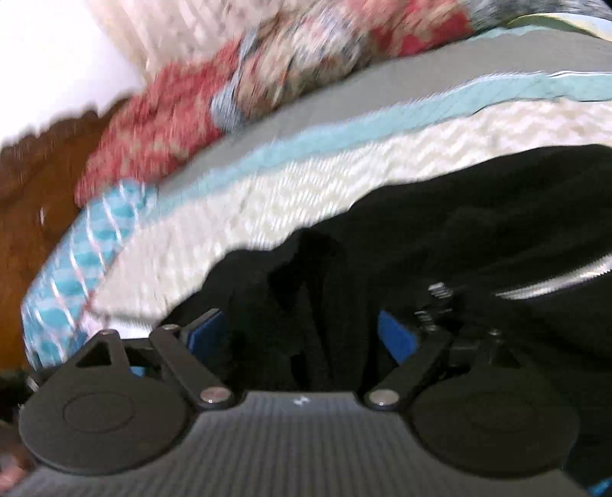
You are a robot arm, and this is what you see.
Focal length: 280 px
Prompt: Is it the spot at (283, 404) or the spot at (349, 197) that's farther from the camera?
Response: The spot at (349, 197).

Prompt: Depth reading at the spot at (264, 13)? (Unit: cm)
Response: Around 94.4 centimeters.

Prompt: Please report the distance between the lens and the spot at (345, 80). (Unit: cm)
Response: Around 56.4 centimeters.

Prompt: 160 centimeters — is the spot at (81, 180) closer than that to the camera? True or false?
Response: True.

